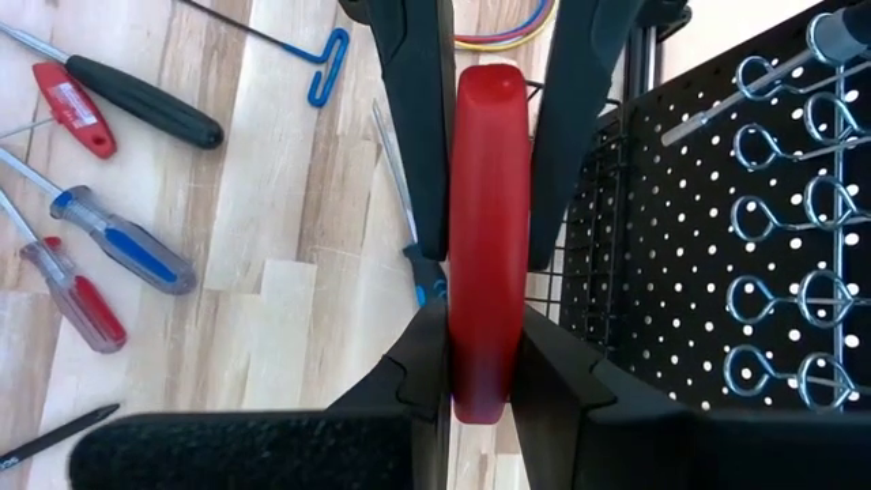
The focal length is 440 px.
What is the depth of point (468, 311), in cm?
8.1
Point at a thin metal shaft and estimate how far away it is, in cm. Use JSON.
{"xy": [37, 45], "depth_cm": 32.9}
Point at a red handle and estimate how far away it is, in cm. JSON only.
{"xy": [491, 170], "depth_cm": 7.4}
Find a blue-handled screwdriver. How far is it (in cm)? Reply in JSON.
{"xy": [128, 244], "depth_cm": 31.9}
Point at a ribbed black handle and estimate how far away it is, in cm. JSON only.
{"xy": [125, 90], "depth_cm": 33.1}
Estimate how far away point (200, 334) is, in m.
0.353
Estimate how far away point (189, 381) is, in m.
0.348
